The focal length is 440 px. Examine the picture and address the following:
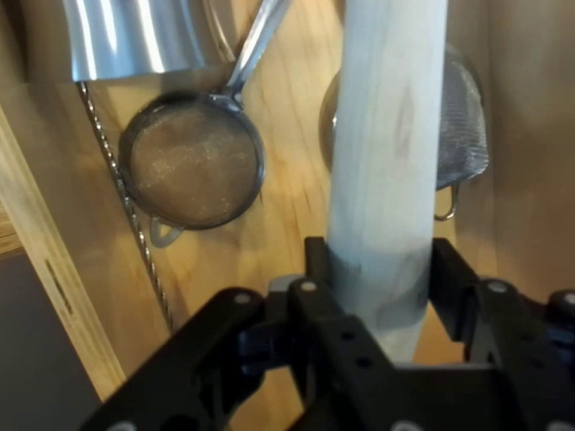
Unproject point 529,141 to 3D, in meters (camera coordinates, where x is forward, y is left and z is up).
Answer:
(0.262, -0.146, 0.045)

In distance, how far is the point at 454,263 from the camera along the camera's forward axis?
0.143 metres

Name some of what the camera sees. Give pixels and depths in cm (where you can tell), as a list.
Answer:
- mesh strainer (462, 126)
- rolling pin (387, 149): 14.1 cm

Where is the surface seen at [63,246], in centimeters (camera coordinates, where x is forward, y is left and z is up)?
(15.3, 7.7, -1.1)

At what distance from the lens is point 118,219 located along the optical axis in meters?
0.233

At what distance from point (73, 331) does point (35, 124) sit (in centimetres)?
7.7

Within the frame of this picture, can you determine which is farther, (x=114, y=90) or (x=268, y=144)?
(x=268, y=144)

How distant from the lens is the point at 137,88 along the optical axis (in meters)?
0.223

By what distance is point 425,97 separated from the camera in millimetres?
141

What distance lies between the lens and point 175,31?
164 millimetres

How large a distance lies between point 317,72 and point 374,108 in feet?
0.377

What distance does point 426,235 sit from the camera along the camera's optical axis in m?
0.150

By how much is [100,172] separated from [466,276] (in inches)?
7.12

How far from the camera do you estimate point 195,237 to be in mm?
255

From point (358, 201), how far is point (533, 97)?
0.554 ft

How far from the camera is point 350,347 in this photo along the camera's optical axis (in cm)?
9.2

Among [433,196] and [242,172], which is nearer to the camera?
[433,196]
